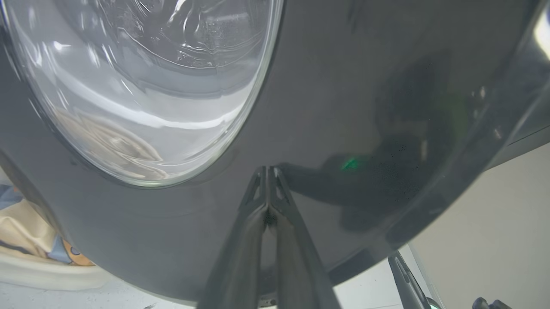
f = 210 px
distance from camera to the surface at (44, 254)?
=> 24.6 centimetres
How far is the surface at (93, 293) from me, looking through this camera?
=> 40.9 centimetres
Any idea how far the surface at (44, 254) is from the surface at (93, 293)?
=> 24.6 centimetres
